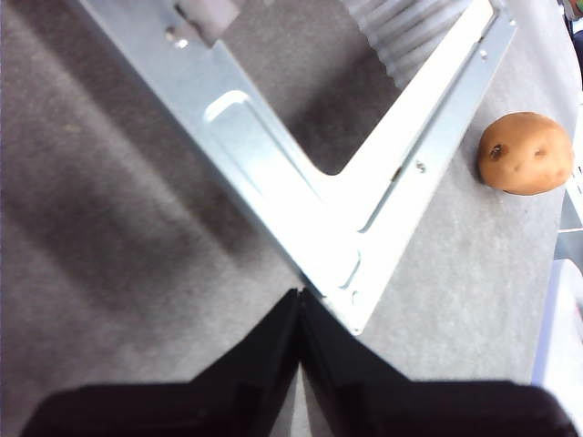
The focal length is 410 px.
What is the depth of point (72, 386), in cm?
12.3
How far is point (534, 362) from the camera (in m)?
0.369
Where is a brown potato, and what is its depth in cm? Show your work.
Pixel: (525, 154)
Endpoints: (526, 112), (526, 194)
Span in the image = 194 - 112 = 82 px
True span ≈ 6.2 cm
Distance from the camera = focal length × true span / span in the image = 410 × 6.2 / 82 = 31.0 cm
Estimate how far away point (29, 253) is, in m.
0.121
